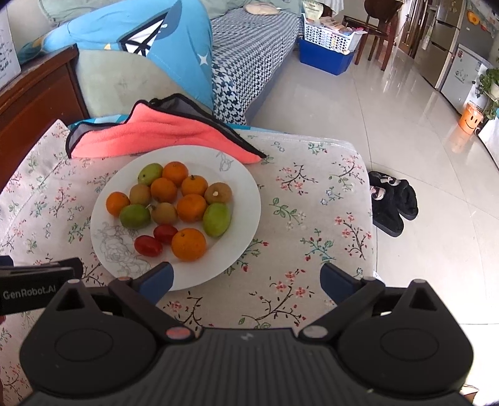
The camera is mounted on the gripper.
Question: Tell me if the brown kiwi near (219, 192) would slide into a 10 millimeters opening without touching the sides. Write 1 for yes and 0 for no.
Answer: 0

